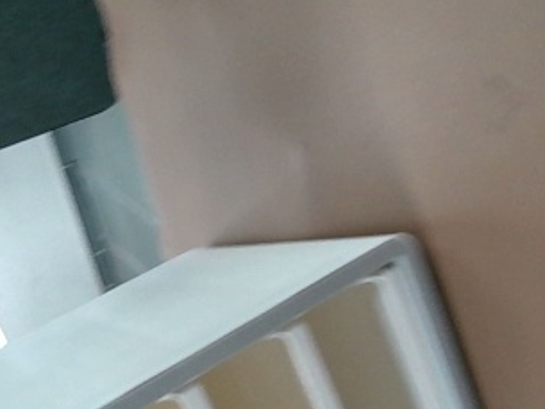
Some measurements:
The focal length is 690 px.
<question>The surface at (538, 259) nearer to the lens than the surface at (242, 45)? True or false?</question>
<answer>True</answer>
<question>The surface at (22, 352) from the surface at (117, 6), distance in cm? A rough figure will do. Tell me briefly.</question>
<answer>Approximately 33cm.</answer>
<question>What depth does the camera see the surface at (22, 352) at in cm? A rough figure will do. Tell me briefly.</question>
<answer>Maybe 55cm.</answer>
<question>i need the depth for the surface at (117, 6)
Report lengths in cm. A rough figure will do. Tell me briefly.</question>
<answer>Approximately 66cm.</answer>
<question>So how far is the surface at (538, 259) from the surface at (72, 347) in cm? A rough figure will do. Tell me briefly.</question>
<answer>About 32cm, straight-line.</answer>
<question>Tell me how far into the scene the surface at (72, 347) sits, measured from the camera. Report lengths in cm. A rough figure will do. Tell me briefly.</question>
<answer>Somewhere near 48cm.</answer>
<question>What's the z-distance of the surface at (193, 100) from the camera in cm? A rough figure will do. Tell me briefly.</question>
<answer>60cm or so.</answer>
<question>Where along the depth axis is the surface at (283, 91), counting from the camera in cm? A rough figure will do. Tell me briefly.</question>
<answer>Roughly 48cm.</answer>
